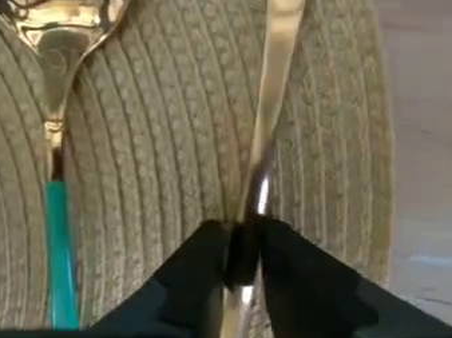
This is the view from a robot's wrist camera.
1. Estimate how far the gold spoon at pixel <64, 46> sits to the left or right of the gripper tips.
left 4.2 centimeters
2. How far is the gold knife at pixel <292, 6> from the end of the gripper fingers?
approximately 5.5 centimeters
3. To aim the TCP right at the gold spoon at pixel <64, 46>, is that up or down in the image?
up
